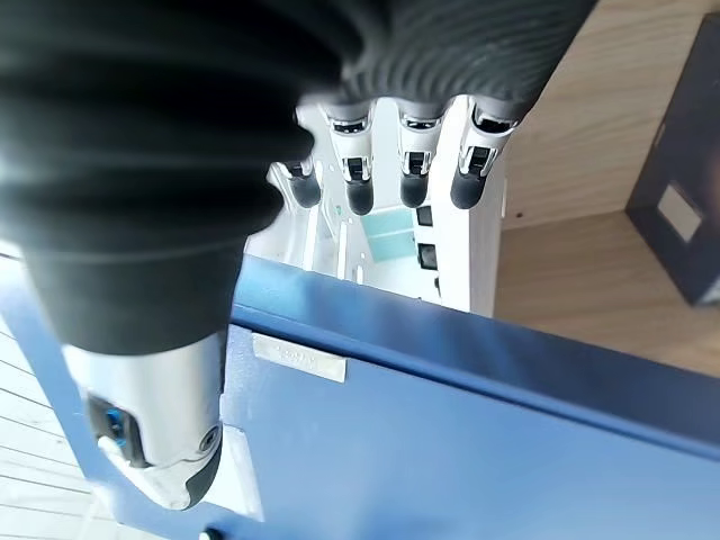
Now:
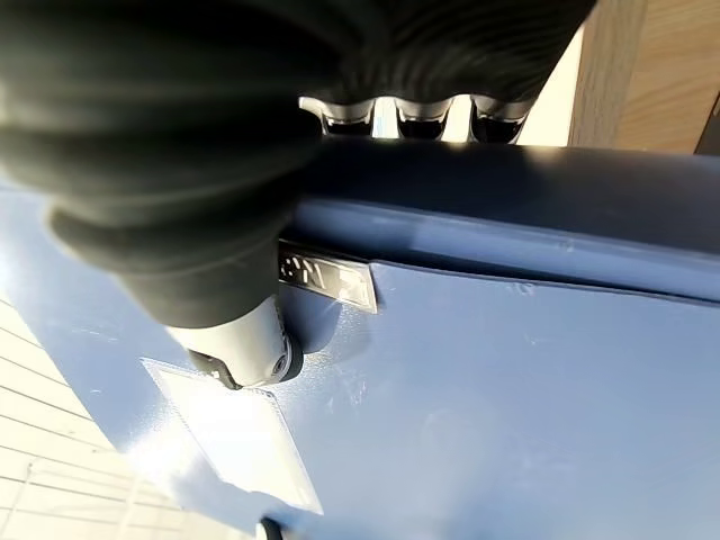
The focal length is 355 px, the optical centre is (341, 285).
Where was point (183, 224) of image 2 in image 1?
on the gripper
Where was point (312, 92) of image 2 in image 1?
on the gripper
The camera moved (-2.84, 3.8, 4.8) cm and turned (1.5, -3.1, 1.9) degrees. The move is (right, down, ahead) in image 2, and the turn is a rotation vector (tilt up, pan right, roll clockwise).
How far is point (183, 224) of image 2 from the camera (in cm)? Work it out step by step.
Same point in image 1: it moves with the camera, so can't triangulate
Depth ≈ 6.1 cm
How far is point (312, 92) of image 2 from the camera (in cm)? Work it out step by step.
Same point in image 1: it moves with the camera, so can't triangulate
Depth ≈ 6.7 cm
